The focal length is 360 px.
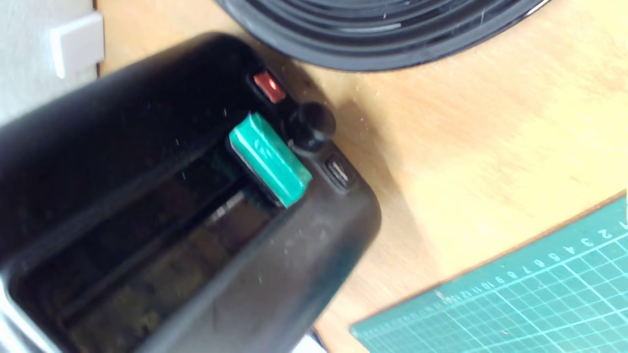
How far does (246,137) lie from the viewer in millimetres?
204

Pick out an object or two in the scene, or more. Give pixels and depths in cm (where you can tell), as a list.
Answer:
- black knob [312, 125]
- red button [269, 87]
- toaster [147, 162]
- teal lever [269, 160]: 20.5 cm

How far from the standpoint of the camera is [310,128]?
23.6 centimetres
